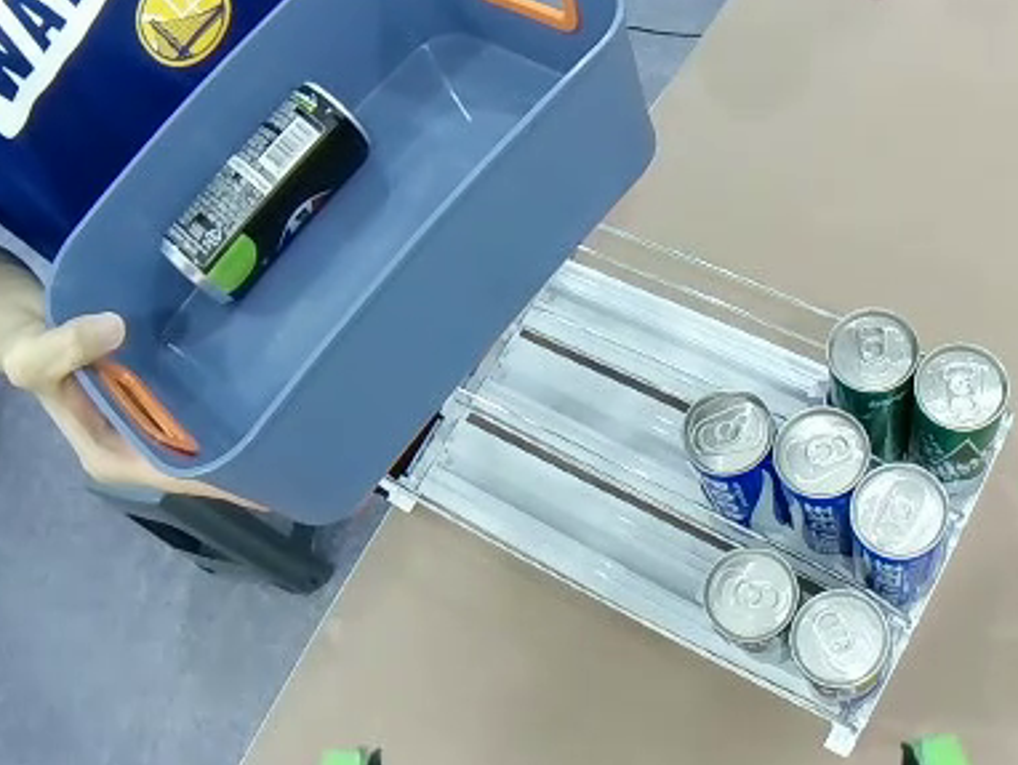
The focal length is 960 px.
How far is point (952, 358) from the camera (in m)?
0.503
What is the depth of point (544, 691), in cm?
63.8
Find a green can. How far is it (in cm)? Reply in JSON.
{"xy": [870, 347], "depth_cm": 51.6}
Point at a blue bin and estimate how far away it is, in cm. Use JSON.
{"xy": [497, 94], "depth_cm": 48.7}
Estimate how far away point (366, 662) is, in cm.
67.2
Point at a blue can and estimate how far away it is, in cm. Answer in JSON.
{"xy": [899, 507], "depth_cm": 48.2}
